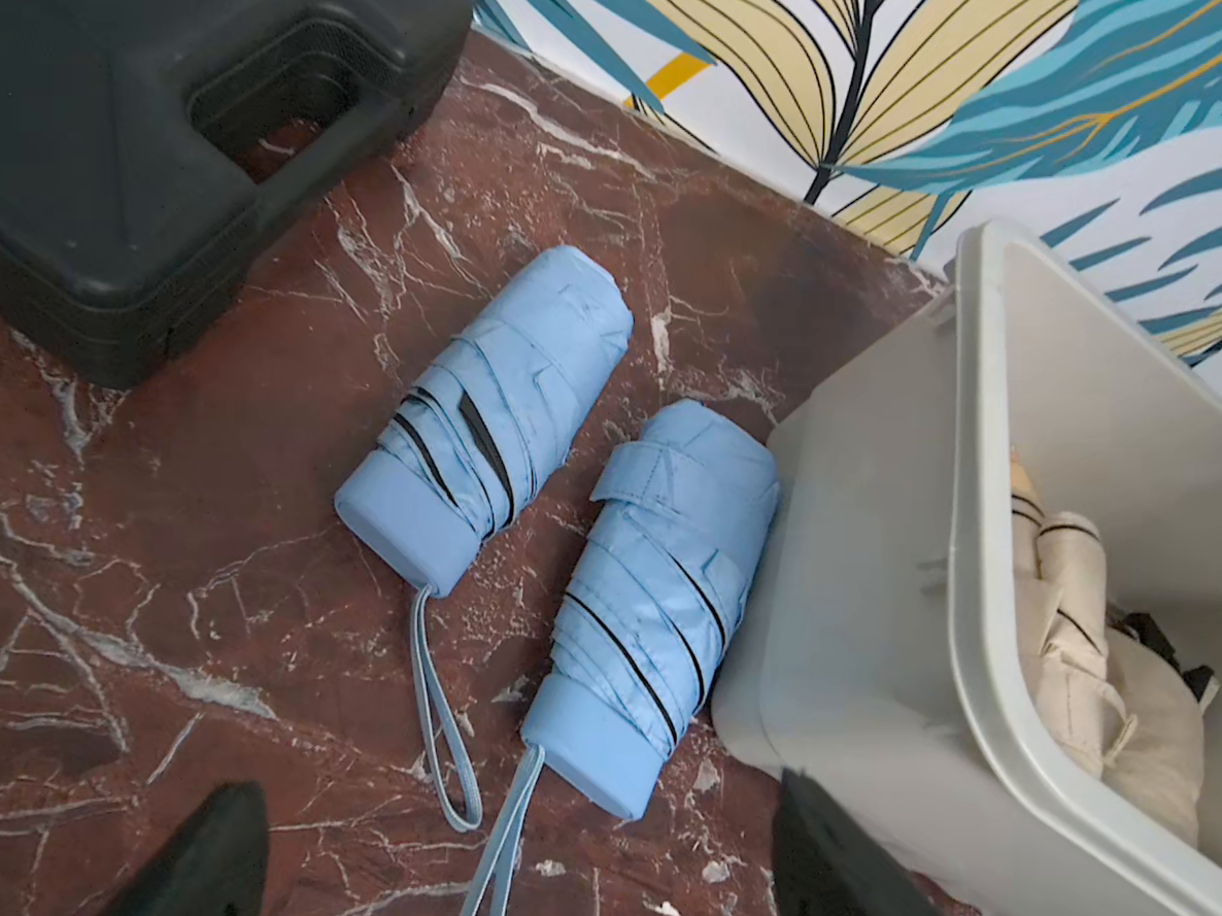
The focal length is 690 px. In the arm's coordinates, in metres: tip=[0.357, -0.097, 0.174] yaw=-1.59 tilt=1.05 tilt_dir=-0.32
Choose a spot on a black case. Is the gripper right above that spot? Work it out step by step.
Black case: at (10, 8)
Going straight down, the gripper lands at: (282, 816)
Error right in the picture ≈ -0.131 m
Error up in the picture ≈ 0.211 m
Picture right, in the arm's axes = (cos(yaw), sin(yaw)) = (cos(-1.59), sin(-1.59)) = (-0.019, -1.000)
Picture up, in the arm's axes = (-sin(yaw), cos(yaw)) = (1.000, -0.019)
Move = error right × picture right + error up × picture up = -0.131 × (-0.019, -1.000) + 0.211 × (1.000, -0.019) = (0.213, 0.127) m
Goal = tip + move = (0.357, -0.097) + (0.213, 0.127) = (0.570, 0.030) m
Distance to move = √(0.213² + 0.127²) = 0.248 m
Lined up (within 0.02 m)? 0.248 ≥ 0.02, so no
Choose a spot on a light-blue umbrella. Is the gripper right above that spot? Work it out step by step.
Light-blue umbrella: at (655, 596)
Going straight down, the gripper lands at: (282, 816)
Error right in the picture ≈ 0.123 m
Error up in the picture ≈ 0.071 m
Picture right, in the arm's axes = (cos(yaw), sin(yaw)) = (cos(-1.59), sin(-1.59)) = (-0.019, -1.000)
Picture up, in the arm's axes = (-sin(yaw), cos(yaw)) = (1.000, -0.019)
Move = error right × picture right + error up × picture up = 0.123 × (-0.019, -1.000) + 0.071 × (1.000, -0.019) = (0.069, -0.124) m
Goal = tip + move = (0.357, -0.097) + (0.069, -0.124) = (0.426, -0.221) m
Distance to move = √(0.069² + (-0.124)²) = 0.142 m
Lined up (within 0.02 m)? 0.142 ≥ 0.02, so no
